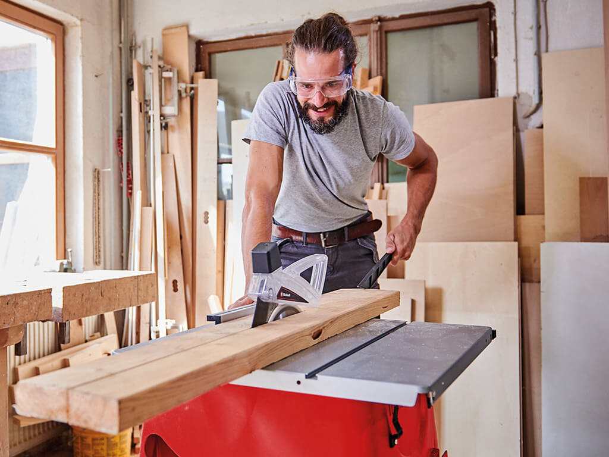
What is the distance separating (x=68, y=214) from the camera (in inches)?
139

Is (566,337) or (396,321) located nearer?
(396,321)

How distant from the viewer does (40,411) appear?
2.41 feet

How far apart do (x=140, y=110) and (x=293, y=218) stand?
2.12 m

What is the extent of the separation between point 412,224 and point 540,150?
1.08 meters

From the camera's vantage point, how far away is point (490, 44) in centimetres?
309

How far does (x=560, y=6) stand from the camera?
287 cm

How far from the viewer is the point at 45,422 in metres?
3.21

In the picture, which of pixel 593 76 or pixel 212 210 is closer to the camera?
pixel 593 76

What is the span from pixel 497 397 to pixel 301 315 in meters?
1.68

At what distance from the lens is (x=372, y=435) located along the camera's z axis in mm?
1091

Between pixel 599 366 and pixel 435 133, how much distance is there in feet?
4.54

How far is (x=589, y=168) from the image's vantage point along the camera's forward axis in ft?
8.55

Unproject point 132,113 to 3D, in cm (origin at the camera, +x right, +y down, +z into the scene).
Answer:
(-118, -79, 366)

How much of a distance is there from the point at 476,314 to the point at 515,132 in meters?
1.01

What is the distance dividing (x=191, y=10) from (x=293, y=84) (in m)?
2.33

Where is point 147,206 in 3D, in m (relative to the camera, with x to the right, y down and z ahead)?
(-1.07, -0.15, 3.63)

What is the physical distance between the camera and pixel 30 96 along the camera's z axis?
3332mm

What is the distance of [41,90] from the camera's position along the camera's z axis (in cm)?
341

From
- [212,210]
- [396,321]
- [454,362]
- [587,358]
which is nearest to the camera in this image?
[454,362]

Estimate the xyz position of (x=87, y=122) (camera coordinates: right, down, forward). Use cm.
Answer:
(-145, -71, 354)

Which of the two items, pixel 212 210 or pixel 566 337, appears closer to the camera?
pixel 566 337

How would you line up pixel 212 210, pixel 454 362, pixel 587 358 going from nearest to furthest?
pixel 454 362, pixel 587 358, pixel 212 210
